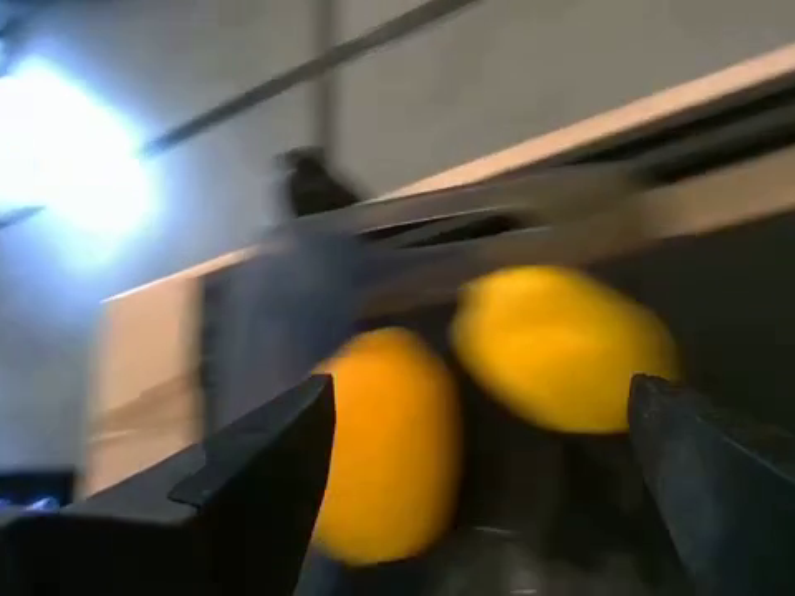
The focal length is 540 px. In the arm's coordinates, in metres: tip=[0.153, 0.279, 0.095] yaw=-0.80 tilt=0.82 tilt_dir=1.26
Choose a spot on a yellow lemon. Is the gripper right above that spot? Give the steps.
Yellow lemon: pixel (557, 338)
Going straight down, the gripper lands at: (564, 430)
Gap right in the picture: about 0.003 m
Gap up in the picture: about 0.025 m
Picture right, in the arm's axes = (cos(yaw), sin(yaw)) = (cos(-0.80), sin(-0.80)) = (0.697, -0.717)
Picture up, in the arm's axes = (-sin(yaw), cos(yaw)) = (0.717, 0.697)
Move = gap right * picture right + gap up * picture up = 0.003 * (0.697, -0.717) + 0.025 * (0.717, 0.697) = (0.020, 0.015) m
Goal = tip + move = (0.153, 0.279) + (0.020, 0.015) = (0.173, 0.294) m
Distance to move = sqrt(0.020^2 + 0.015^2) = 0.025 m
Lined up (within 0.02 m)? 0.025 >= 0.02, so no
